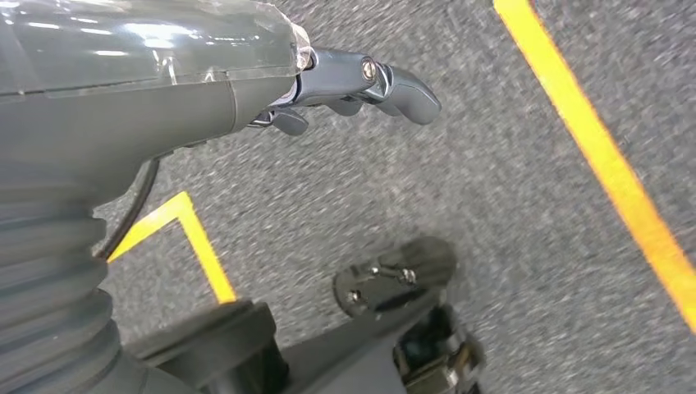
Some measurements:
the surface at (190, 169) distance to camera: 44.9 centimetres
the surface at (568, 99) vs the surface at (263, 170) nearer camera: the surface at (568, 99)
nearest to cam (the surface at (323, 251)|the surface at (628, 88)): the surface at (628, 88)
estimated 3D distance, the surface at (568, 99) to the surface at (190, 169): 42.0 centimetres
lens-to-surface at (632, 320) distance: 28.2 centimetres
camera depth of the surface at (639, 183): 28.3 centimetres
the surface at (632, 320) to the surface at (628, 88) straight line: 18.8 centimetres
